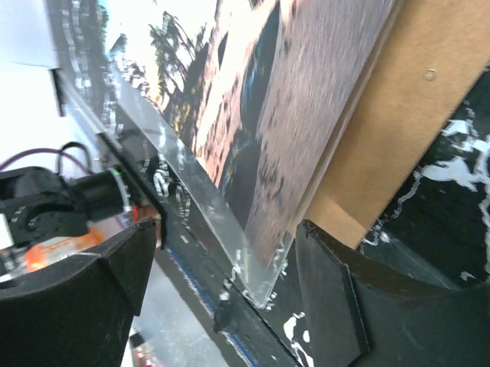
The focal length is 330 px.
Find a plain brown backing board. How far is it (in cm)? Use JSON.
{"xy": [448, 34], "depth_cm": 11.0}
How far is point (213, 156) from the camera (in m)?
0.253
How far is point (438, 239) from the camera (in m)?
0.136
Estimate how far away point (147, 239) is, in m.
0.136
